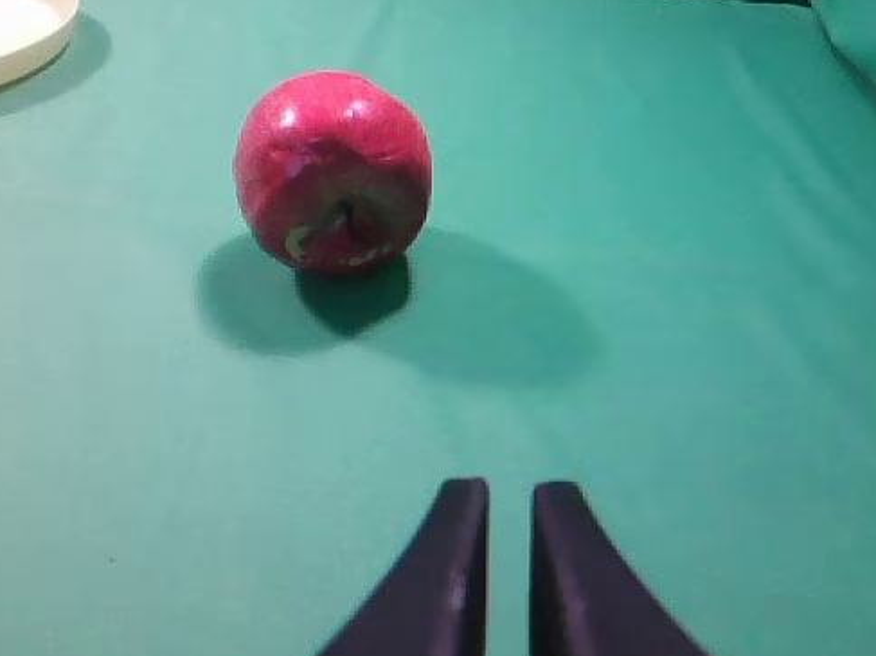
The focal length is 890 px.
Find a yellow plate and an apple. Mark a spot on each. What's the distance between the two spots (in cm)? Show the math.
Yellow plate: at (11, 40), depth ≈ 51.4 cm
Apple: at (331, 171), depth ≈ 32.5 cm
Difference across the image ≈ 24.1 cm
Depth difference = 51.4 - 32.5 = 18.9 cm
Distance = sqrt(difference across the image^2 + depth difference^2) = sqrt(24.1^2 + 18.9^2) = 30.6 cm
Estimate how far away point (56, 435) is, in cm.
29.4
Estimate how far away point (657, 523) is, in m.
0.281
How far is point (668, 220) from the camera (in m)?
0.420
